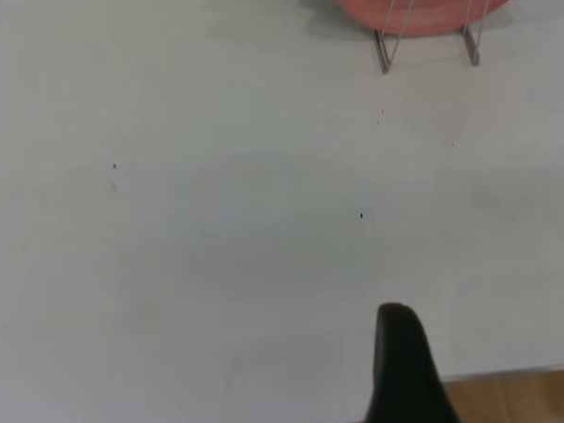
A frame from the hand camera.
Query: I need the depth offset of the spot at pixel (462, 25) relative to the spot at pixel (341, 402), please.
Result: Along the viewing axis, the spot at pixel (462, 25) lies beyond the spot at pixel (341, 402) by 0.131 metres.
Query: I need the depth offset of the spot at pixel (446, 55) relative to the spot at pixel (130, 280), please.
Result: Along the viewing axis, the spot at pixel (446, 55) lies beyond the spot at pixel (130, 280) by 0.090 metres.
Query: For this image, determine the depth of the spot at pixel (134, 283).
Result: The estimated depth of the spot at pixel (134, 283) from the camera is 0.449 metres.
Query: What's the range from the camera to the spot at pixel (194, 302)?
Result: From where the picture was taken, the spot at pixel (194, 302) is about 0.442 metres away.
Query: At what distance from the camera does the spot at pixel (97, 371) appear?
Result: The estimated depth of the spot at pixel (97, 371) from the camera is 0.421 metres.
